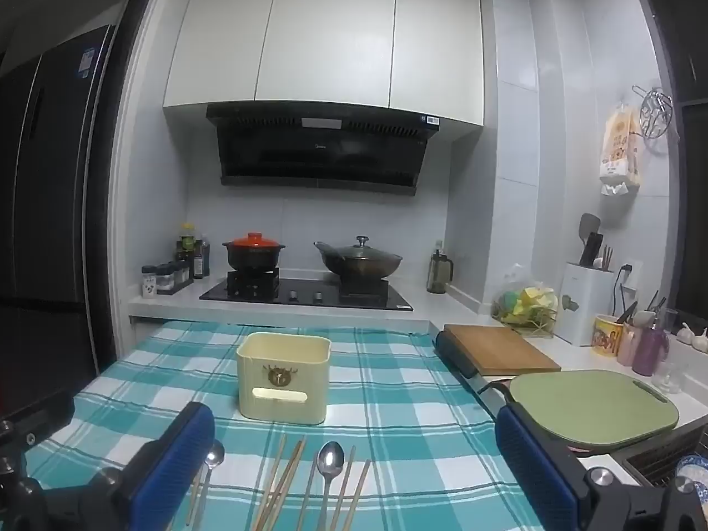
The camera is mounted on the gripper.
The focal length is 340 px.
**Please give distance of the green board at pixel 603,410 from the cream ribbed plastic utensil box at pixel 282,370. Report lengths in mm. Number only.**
599

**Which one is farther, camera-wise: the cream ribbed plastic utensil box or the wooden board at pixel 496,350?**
wooden board

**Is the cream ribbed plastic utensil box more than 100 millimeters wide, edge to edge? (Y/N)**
Y

